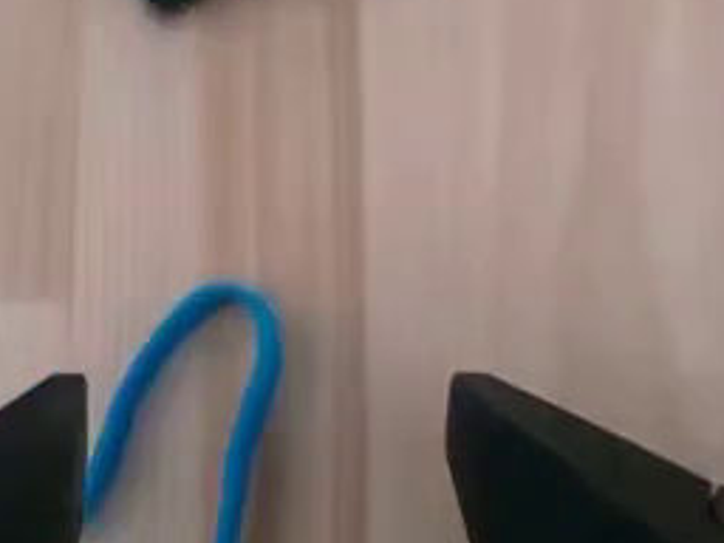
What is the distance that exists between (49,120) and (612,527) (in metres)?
0.112

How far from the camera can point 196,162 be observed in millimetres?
143

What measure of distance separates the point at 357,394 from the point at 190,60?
0.195 ft

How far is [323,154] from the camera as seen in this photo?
139 mm

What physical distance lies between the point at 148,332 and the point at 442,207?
0.048 metres

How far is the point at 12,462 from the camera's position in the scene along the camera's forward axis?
0.250ft

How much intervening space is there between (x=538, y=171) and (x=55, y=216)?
7.6 cm

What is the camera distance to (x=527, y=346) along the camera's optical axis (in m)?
0.130

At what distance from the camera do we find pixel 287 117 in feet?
0.464

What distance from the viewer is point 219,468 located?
135mm

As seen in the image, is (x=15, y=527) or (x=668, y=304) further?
(x=668, y=304)

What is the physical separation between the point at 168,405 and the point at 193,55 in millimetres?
56

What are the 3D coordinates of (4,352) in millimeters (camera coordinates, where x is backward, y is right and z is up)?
(-145, -59, -13)

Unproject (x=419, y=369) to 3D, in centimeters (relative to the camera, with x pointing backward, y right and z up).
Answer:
(-13.2, 0.7, -1.4)

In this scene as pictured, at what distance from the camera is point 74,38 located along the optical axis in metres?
0.151

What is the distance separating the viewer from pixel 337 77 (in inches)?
5.54

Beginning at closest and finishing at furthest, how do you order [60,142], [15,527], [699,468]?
1. [15,527]
2. [699,468]
3. [60,142]

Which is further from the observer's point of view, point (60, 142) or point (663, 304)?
point (60, 142)

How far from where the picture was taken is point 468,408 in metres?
0.104

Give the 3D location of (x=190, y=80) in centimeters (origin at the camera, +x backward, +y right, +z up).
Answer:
(-14.5, -2.8, 3.1)

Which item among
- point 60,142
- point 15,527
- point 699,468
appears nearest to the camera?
point 15,527

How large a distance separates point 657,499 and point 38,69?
0.393 ft

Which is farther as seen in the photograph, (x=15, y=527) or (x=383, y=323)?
(x=383, y=323)
